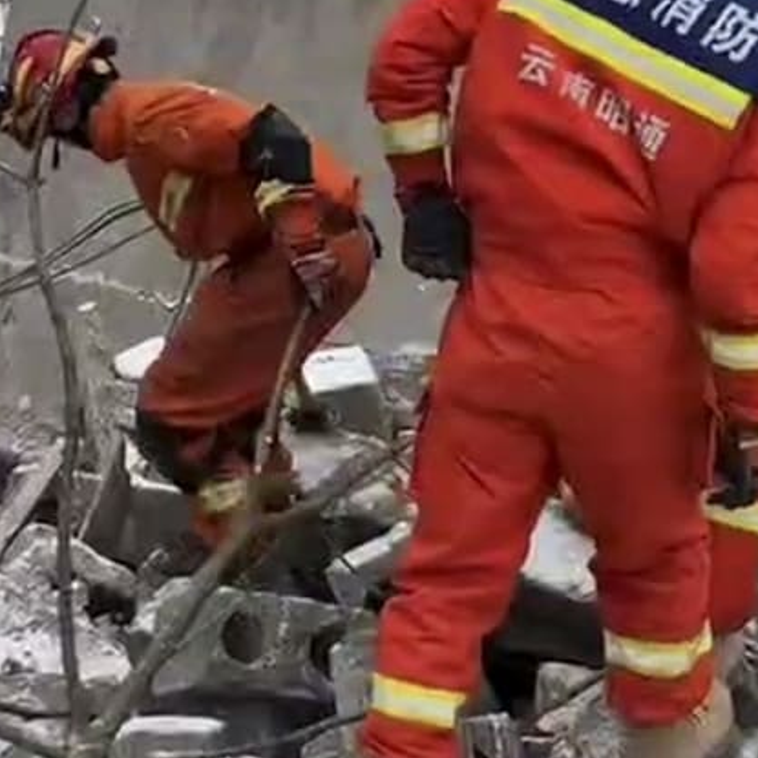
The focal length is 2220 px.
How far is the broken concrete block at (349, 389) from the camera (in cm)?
524.6
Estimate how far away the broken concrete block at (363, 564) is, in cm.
447.7
